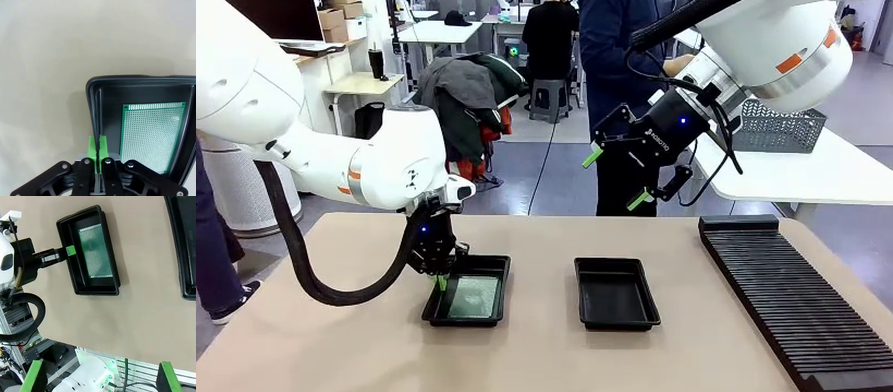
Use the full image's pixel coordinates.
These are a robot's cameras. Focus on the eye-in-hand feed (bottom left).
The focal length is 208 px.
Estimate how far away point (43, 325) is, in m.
0.78
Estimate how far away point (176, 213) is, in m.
0.29
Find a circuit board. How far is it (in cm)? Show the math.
Position in the image: (96, 250)
Edge pixels: (89, 227), (101, 277)
Span in the image = √((101 − 89)² + (277 − 227)²) = 51 px
Real span ≈ 12.0 cm
Depth = focal length × real span / span in the image = 208 × 12.0 / 51 = 48.9 cm
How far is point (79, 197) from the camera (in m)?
0.42
